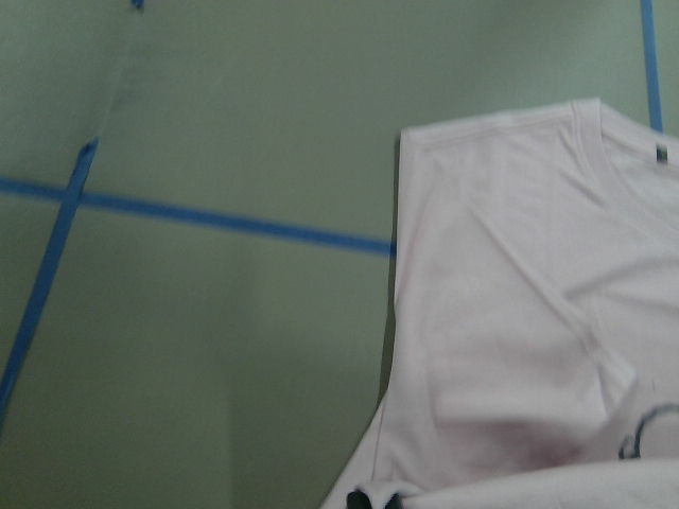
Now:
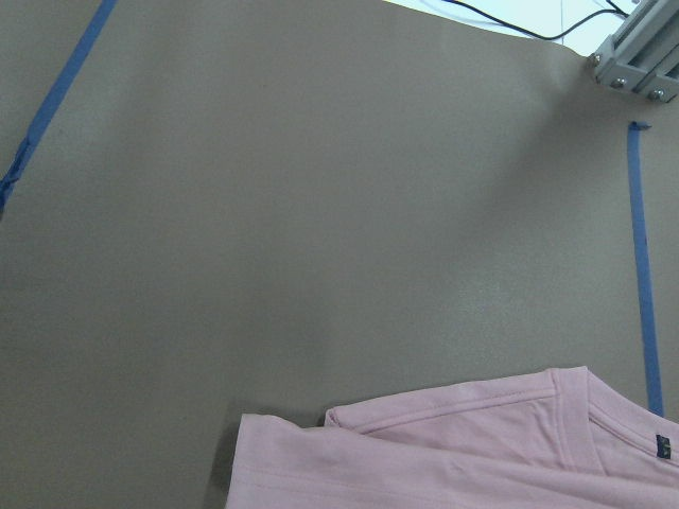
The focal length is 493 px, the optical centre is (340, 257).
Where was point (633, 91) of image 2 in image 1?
out of view
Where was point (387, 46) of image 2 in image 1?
out of view
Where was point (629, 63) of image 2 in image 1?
out of view
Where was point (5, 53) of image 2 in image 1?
out of view
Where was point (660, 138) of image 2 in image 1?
out of view
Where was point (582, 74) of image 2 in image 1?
out of view
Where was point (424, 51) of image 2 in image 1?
out of view
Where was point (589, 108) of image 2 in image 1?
out of view
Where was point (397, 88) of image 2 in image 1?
out of view
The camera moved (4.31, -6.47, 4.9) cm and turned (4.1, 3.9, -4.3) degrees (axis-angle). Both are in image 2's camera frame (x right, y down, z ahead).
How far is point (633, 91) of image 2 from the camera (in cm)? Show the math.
Match in image 1: out of view, so can't triangulate
Depth ≈ 41.9 cm
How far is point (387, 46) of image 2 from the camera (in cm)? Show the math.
Match in image 1: out of view, so can't triangulate
Depth ≈ 38.2 cm
